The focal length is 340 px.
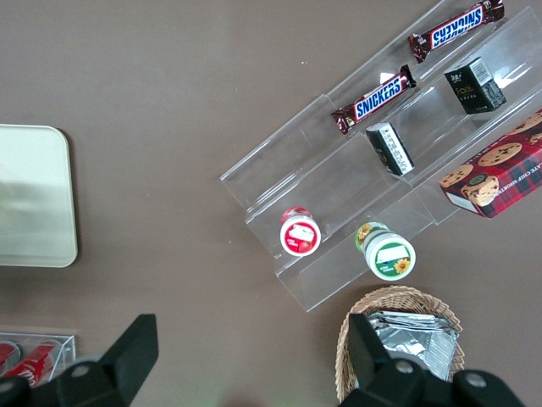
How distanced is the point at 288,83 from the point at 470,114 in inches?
11.46

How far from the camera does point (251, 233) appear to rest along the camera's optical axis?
0.622 m

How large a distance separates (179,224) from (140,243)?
83 millimetres

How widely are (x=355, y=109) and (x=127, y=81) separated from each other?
14.78 inches

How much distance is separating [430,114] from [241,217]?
37.4cm

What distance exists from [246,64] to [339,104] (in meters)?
0.169

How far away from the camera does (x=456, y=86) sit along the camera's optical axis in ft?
1.532

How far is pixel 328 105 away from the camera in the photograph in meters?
0.569

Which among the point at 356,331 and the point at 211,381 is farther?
the point at 211,381

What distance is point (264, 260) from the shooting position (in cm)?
63.3

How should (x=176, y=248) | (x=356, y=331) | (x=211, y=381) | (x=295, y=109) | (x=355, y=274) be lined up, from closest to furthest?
1. (x=356, y=331)
2. (x=355, y=274)
3. (x=295, y=109)
4. (x=176, y=248)
5. (x=211, y=381)

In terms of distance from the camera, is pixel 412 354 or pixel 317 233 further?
pixel 412 354

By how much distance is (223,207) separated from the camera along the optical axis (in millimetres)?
609

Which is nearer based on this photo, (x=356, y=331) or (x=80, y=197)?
(x=356, y=331)

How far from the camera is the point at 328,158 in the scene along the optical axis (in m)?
0.572

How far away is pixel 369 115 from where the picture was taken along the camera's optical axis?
1.701 feet

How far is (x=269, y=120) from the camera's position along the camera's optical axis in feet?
1.895

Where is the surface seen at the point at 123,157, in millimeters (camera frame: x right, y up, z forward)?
(-267, 76, 589)

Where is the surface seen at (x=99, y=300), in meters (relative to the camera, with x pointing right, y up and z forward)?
(-0.337, -0.190, 0.646)

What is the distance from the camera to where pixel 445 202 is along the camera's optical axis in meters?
0.505

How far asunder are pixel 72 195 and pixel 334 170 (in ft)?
1.535

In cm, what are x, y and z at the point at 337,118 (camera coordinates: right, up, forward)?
(9.5, 12.8, 52.0)

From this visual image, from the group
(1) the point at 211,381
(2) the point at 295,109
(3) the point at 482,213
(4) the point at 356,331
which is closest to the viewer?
(4) the point at 356,331
